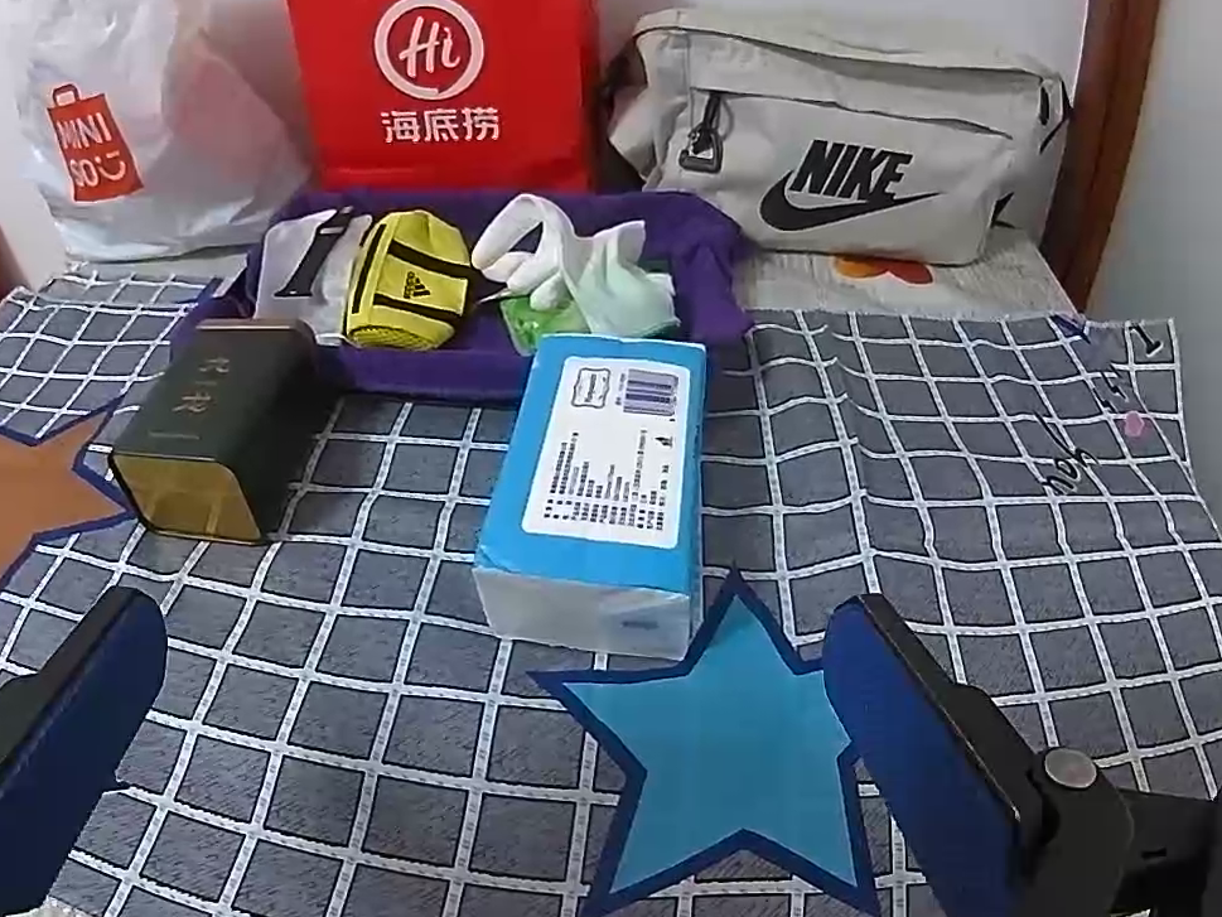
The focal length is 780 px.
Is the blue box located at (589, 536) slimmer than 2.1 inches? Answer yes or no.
no

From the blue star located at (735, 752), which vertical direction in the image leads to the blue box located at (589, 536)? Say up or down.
up

